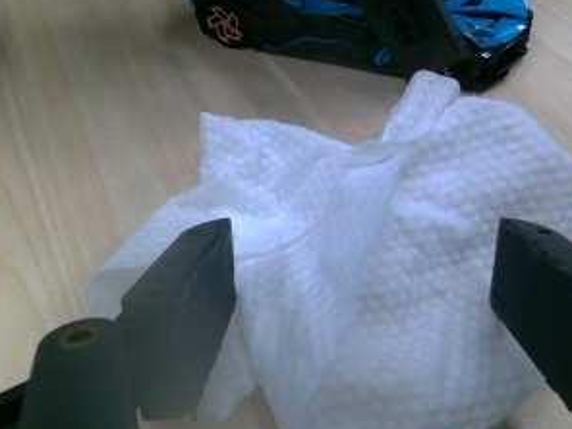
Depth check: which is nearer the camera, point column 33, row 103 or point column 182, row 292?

point column 182, row 292

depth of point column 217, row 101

173 mm

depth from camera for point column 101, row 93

186 mm

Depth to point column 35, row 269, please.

140 mm

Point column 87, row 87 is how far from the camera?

189 mm

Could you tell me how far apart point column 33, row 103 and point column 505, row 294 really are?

195 mm

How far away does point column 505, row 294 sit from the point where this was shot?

82 mm

